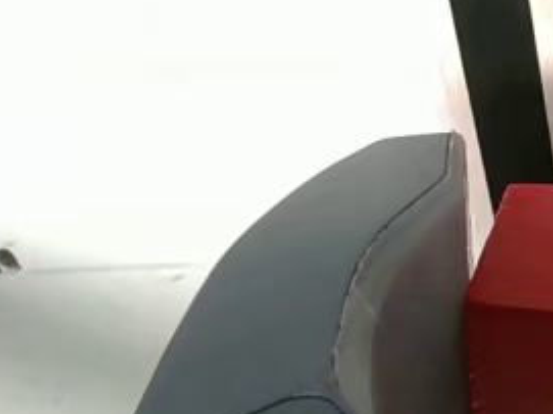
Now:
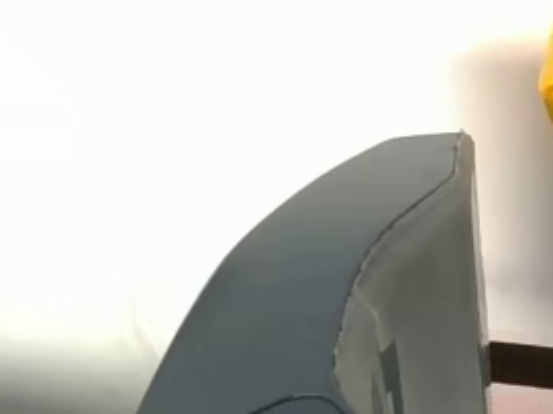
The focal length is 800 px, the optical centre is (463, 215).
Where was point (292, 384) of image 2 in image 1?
on the gripper
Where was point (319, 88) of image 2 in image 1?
out of view
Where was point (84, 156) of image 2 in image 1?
out of view
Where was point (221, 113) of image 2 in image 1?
out of view
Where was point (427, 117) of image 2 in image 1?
out of view
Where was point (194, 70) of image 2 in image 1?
out of view
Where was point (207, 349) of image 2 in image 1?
on the gripper
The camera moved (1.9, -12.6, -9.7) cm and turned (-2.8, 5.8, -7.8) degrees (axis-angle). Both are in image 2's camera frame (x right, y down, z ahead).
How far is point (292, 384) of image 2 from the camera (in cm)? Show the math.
Same point in image 1: it moves with the camera, so can't triangulate
Depth by eye ~ 7.8 cm
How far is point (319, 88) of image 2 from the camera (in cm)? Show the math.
Same point in image 1: out of view, so can't triangulate
Depth by eye ~ 20.6 cm
